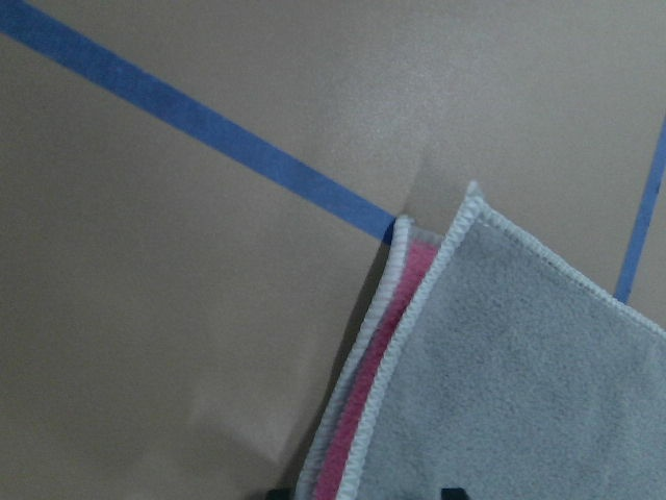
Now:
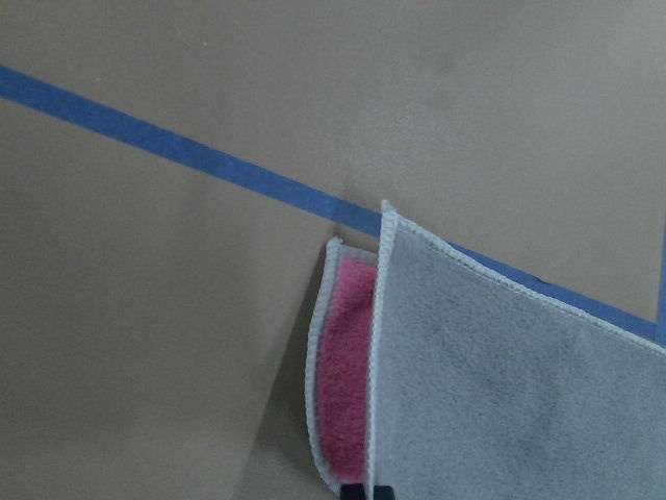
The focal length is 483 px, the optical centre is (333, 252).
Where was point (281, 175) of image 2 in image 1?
[57, 20]
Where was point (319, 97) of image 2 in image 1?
out of view
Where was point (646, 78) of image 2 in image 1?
[648, 26]
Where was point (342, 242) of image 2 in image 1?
moved
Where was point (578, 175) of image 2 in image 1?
[530, 126]
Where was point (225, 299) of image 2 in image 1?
out of view
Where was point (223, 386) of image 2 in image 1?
out of view
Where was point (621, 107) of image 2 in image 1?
[607, 54]
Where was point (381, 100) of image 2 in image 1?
out of view
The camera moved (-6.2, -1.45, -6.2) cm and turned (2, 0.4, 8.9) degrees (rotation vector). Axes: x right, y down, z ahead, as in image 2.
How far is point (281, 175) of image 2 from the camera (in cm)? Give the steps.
In image 1: (57, 20)
Lens distortion: small
Corrected for the turn = (57, 20) rotated by (-2, -0.4, -8.9) degrees = (26, 84)
Parallax in x = 26 - 281 = -255 px
Pixels from centre = 26 - 333 = -307 px
Depth = (focal length × move right - pixels from centre × move ahead) / parallax = (483 × (-6.2) - (-307) × (-6.2)) / (-255) = (-2994.6 - 1903.4) / (-255) = -4898 / (-255) = 19.2 cm
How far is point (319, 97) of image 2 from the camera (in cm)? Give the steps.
In image 1: out of view, so can't triangulate
Depth by eye ≈ 20.1 cm
